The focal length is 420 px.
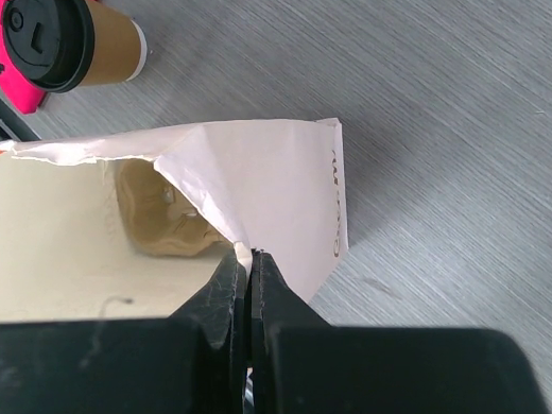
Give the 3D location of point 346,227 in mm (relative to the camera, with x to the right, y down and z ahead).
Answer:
(61, 18, 366)

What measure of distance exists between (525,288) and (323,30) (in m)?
0.261

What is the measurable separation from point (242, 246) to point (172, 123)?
0.307 meters

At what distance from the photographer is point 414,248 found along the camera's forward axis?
354 millimetres

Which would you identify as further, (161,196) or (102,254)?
(161,196)

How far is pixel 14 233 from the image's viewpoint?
0.863 ft

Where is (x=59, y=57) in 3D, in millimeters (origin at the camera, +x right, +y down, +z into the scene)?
(-167, -115, 313)

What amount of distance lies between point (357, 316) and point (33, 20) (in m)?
0.368

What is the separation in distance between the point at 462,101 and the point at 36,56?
13.15 inches

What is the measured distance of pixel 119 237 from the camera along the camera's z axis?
0.328 m

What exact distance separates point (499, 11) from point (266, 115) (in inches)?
7.53

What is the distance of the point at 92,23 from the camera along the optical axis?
320 millimetres

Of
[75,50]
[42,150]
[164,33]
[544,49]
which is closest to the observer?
[42,150]

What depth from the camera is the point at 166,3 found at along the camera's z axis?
387 mm

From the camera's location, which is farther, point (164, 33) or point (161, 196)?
point (164, 33)

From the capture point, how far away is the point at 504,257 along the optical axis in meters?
0.331

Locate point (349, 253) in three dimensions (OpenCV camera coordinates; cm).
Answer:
(6.6, 4.1, 37.5)

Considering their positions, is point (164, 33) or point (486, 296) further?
point (164, 33)

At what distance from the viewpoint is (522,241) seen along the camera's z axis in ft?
1.063

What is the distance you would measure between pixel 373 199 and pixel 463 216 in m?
0.071

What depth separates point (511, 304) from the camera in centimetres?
33.6

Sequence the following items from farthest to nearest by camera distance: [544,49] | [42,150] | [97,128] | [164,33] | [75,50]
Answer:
[97,128]
[164,33]
[75,50]
[544,49]
[42,150]

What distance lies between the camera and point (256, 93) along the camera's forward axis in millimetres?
374
